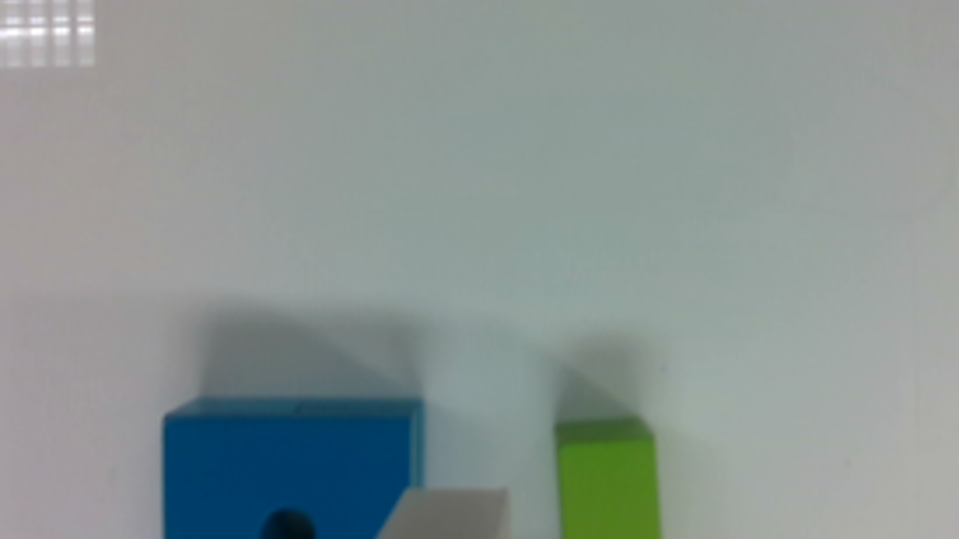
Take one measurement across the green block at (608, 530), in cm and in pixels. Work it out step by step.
True size ≈ 2.7 cm
Endpoints: (566, 534), (660, 527)
Apparent size = √((660 - 566)² + (534 - 527)²) = 94 px
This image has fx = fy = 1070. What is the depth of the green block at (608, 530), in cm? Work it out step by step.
Distance = focal length · true size / apparent size = 1070 · 2.7 / 94 = 30.7 cm
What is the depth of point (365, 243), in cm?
33.2
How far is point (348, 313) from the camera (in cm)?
33.3
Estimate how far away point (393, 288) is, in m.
0.33
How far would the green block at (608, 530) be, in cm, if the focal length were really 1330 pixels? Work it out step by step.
Distance = focal length · true size / apparent size = 1330 · 2.7 / 94 = 38.2 cm
